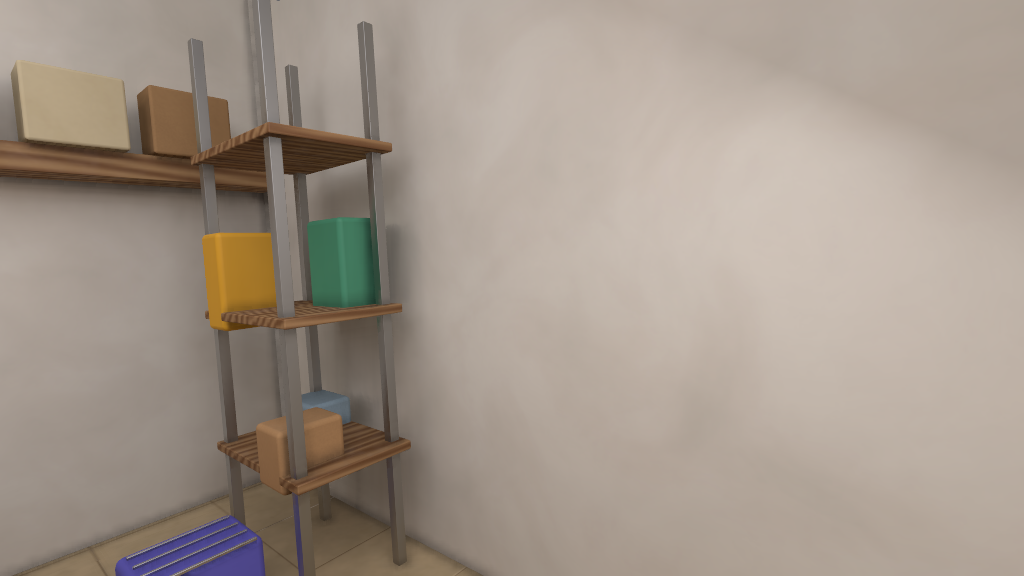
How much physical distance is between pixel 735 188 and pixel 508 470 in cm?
87.5

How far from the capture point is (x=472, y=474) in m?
1.37

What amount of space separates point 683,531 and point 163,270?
187.0 centimetres

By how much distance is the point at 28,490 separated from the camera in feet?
4.93

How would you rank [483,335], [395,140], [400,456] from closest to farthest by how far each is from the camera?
[483,335]
[395,140]
[400,456]

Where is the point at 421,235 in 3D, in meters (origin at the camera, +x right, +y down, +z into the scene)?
(-0.263, -0.153, 1.422)

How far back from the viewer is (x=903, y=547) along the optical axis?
761 millimetres

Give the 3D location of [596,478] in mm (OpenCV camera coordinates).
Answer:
(192, 433, 1110)

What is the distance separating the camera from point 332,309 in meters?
1.31

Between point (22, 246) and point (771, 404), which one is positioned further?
point (22, 246)

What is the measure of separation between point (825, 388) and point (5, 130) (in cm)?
222.4

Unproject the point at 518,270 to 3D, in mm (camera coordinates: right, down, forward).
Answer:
(16, -43, 1203)

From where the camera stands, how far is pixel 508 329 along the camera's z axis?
124.0cm

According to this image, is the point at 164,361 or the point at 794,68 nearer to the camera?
the point at 794,68

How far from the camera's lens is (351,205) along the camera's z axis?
1.64 m

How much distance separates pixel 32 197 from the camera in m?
1.50

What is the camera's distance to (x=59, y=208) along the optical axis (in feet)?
5.09

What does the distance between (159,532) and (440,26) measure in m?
1.89

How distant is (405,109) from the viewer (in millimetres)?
1419

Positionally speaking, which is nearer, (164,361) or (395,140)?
(395,140)

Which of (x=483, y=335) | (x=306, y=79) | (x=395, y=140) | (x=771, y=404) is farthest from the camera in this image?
(x=306, y=79)

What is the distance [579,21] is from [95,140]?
146.7 cm

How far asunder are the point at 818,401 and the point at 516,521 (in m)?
0.80
